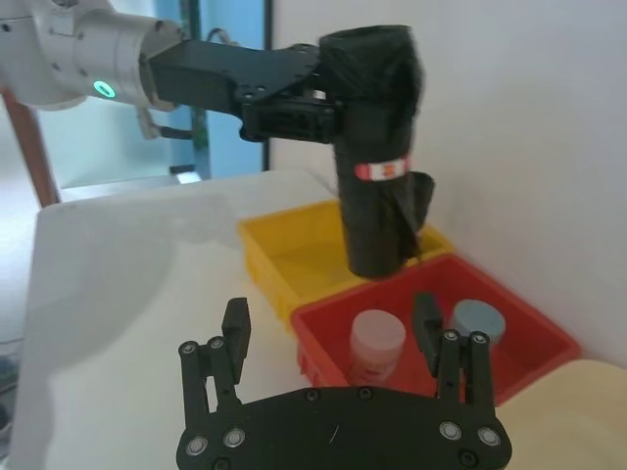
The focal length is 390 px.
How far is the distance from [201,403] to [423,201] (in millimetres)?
368

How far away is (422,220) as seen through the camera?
1.519ft

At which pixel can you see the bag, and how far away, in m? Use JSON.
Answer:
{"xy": [376, 147], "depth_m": 0.217}

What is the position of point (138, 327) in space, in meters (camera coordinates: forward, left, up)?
(0.443, 0.204, -0.107)

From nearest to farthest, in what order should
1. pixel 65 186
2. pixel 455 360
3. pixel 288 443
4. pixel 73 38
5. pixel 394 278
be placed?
pixel 288 443 → pixel 455 360 → pixel 73 38 → pixel 394 278 → pixel 65 186

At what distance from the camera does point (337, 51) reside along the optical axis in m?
0.193

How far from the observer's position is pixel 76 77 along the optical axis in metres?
0.250

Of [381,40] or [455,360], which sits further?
[381,40]

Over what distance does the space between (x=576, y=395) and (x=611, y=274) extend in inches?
4.66

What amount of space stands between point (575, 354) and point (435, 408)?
1.101 ft

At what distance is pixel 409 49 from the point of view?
193 mm

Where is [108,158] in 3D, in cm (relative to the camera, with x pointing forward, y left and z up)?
(221.9, 120.2, 44.5)

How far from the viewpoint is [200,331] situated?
44.2 cm

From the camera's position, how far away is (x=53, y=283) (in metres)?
0.494

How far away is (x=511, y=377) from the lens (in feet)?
1.352

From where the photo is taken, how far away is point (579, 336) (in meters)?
0.389

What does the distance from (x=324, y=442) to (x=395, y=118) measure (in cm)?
16.3

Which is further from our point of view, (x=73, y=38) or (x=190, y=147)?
(x=190, y=147)
